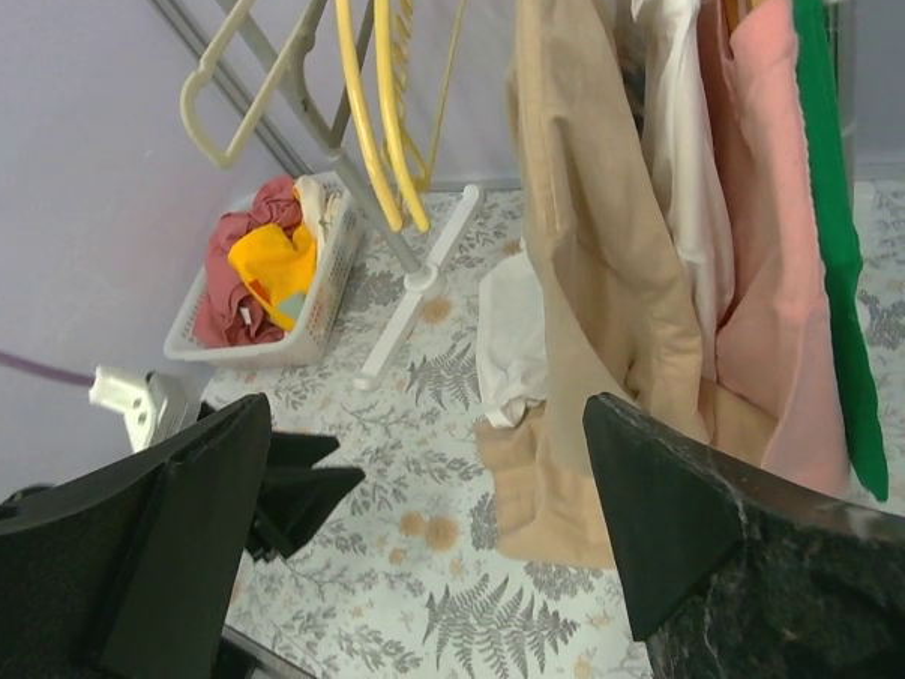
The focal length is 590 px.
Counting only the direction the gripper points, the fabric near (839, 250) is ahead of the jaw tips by 14 centimetres.
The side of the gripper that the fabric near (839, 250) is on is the right.
